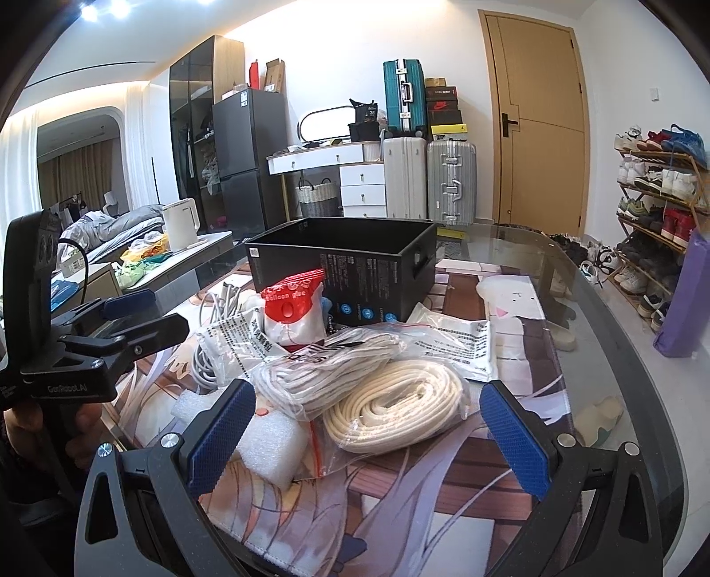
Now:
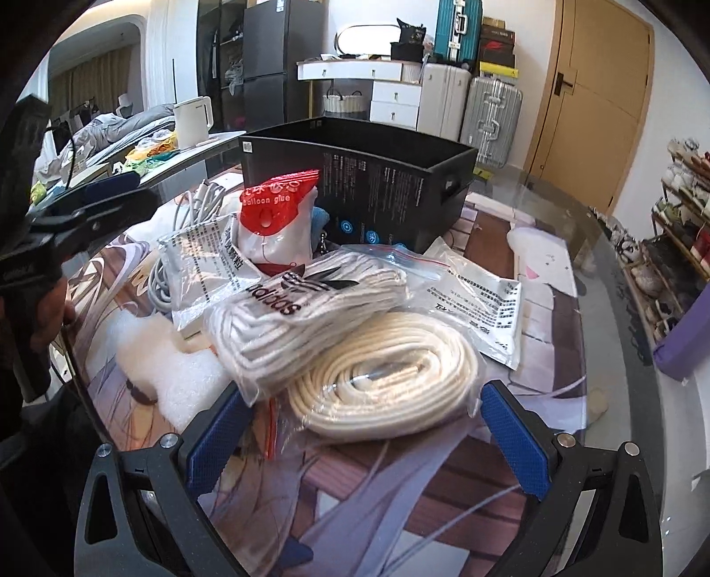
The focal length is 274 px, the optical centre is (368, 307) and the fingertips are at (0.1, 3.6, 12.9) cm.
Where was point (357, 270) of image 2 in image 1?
[363, 336]
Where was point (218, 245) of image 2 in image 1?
[247, 334]
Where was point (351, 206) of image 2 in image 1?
[347, 292]
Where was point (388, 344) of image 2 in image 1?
[393, 382]
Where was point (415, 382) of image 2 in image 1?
[417, 403]
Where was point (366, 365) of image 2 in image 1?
[380, 399]
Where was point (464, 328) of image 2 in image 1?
[448, 363]
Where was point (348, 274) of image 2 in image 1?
[357, 339]
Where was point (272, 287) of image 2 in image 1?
[302, 354]
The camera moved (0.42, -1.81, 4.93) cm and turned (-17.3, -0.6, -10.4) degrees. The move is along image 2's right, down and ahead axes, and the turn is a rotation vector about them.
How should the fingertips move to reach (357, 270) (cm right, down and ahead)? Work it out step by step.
Same point in image 1: (363, 336)
Lens distortion: small
Corrected for the turn = (363, 336) rotated by (17.3, 0.6, 10.4) degrees = (368, 252)
Parallax in y = 252 - 270 = -18 px
Pixels from centre = 252 - 307 = -55 px
Depth = (focal length * move down - pixels from centre * move ahead) / parallax = (274 * (-1.81) - (-55) * 4.93) / (-18) = (-495.94 - (-271.15)) / (-18) = -224.79 / (-18) = 12.5 cm
Right of the camera = (x - centre x) * depth / focal length = (357 - 368) * 12.5 / 274 = -0.5 cm
Down from the camera = (y - centre y) * depth / focal length = (270 - 307) * 12.5 / 274 = -1.7 cm
From the fingertips = (right, down, depth) - fingertips = (-0.5, -1.7, 12.5) - (0.1, 3.6, 12.9) = (-0.6, -5.3, -0.4) cm
Is that point where the fingertips would close? no
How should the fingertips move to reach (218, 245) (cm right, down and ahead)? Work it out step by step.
Same point in image 1: (247, 334)
Lens distortion: too large to triangulate
Estimated depth ~ 15.9 cm
Right of the camera ~ -10.1 cm
Down from the camera ~ -4.1 cm
From the fingertips = (right, down, depth) - fingertips = (-10.1, -4.1, 15.9) - (0.1, 3.6, 12.9) = (-10.2, -7.7, 3.0) cm
Is that point where the fingertips would close? no
